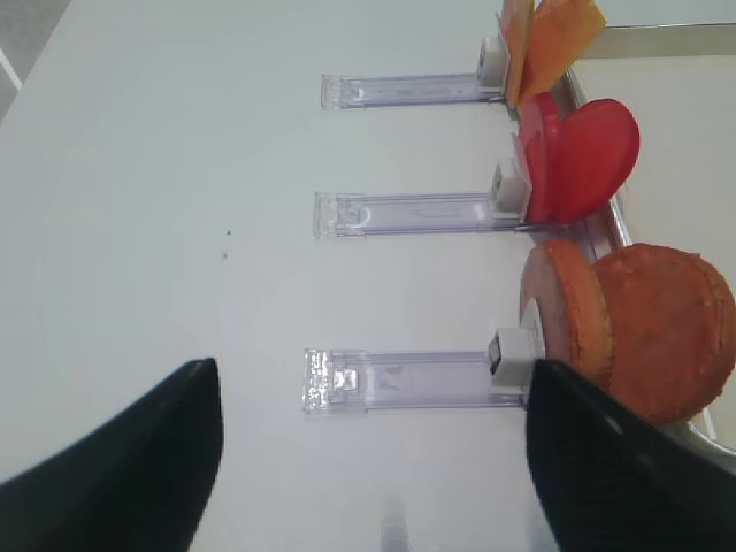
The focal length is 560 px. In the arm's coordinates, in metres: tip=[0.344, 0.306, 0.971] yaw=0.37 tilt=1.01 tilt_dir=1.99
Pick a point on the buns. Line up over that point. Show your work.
Buns: pixel (644, 328)
Where the gripper would land: (401, 546)
Error right in the picture ≈ 0.125 m
Error up in the picture ≈ 0.085 m
Picture right, in the arm's axes = (cos(yaw), sin(yaw)) = (cos(0.37), sin(0.37)) = (0.932, 0.362)
Picture up, in the arm's axes = (-sin(yaw), cos(yaw)) = (-0.362, 0.932)
Move = error right × picture right + error up × picture up = 0.125 × (0.932, 0.362) + 0.085 × (-0.362, 0.932) = (0.086, 0.124) m
Target = tip + move = (0.344, 0.306) + (0.086, 0.124) = (0.430, 0.430) m
Distance to move = √(0.086² + 0.124²) = 0.151 m
Lined up before moving (within 0.02 m)? 0.151 ≥ 0.02, so no
